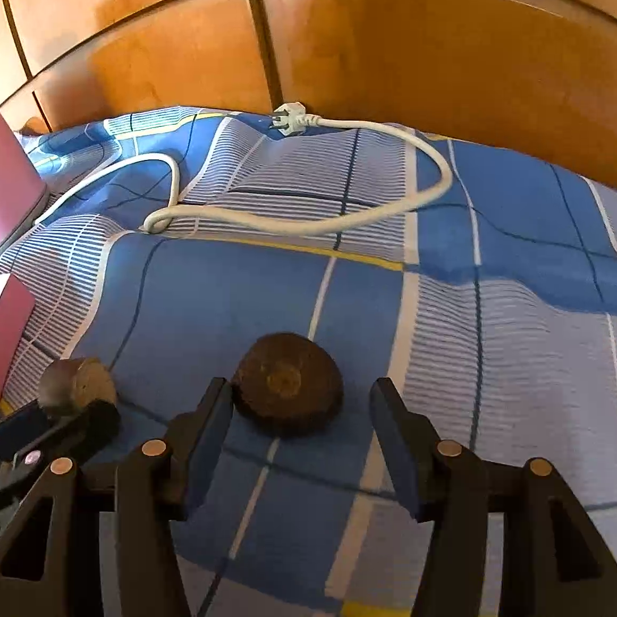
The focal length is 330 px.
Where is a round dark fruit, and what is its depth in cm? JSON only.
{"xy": [289, 383], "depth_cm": 11.2}
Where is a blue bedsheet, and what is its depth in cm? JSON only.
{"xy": [521, 267], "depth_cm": 14.6}
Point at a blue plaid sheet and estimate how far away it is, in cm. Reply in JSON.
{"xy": [494, 256], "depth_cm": 14.7}
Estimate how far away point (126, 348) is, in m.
0.147
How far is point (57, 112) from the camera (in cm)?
31.2
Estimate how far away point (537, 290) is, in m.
0.137
